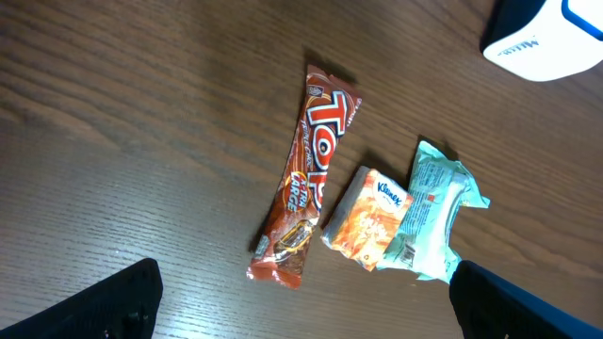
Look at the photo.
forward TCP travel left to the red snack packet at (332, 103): 0.154 metres
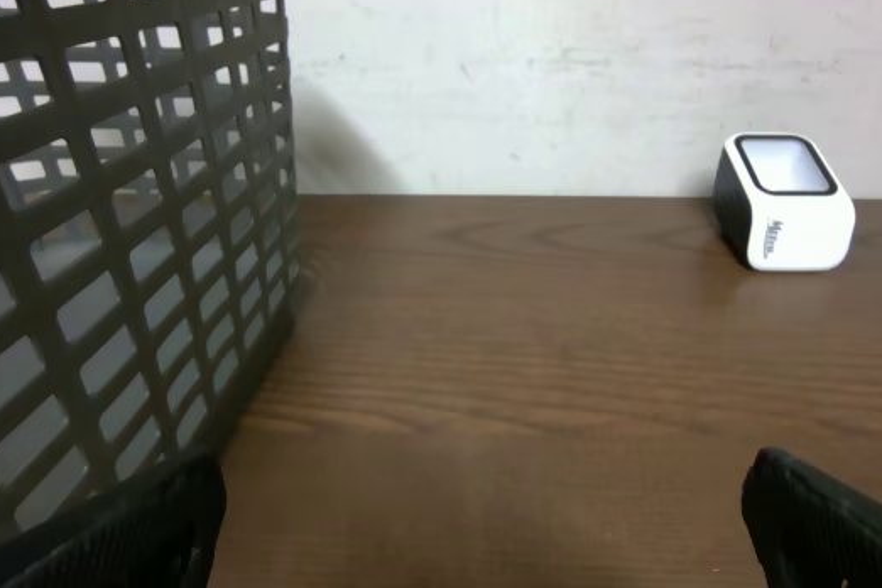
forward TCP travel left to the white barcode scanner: 0.363 metres
